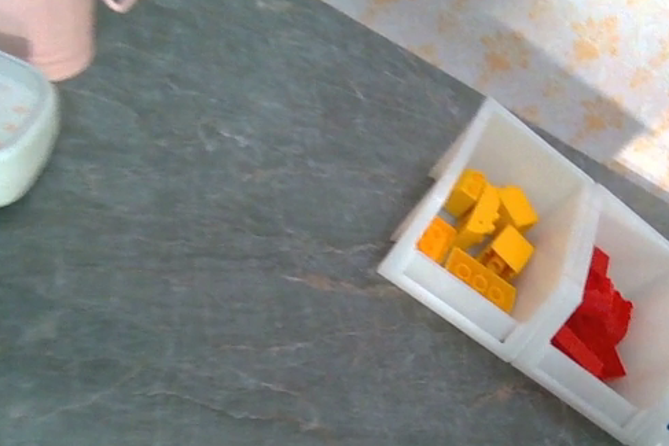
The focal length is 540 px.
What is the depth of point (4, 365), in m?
0.27
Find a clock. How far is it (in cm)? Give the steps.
Pixel: (18, 102)
Edge pixels: (17, 59), (17, 198)
Size in the image = 198 − 59 = 139 px
Real size ≈ 8.0 cm
Distance = focal length × real size ÷ size in the image = 540 × 8.0 ÷ 139 = 31.1 cm
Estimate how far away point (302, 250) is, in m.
0.39
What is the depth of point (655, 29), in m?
0.54
